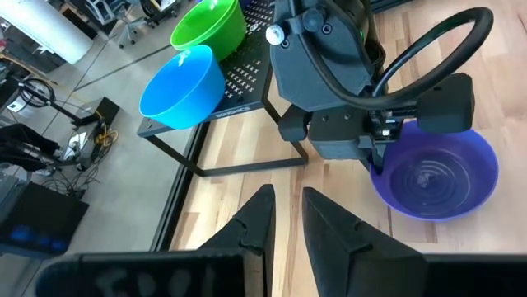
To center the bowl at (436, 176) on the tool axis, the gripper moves 18.6 cm to the right and 7.6 cm down.
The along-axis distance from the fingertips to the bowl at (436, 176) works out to 18.0 cm.
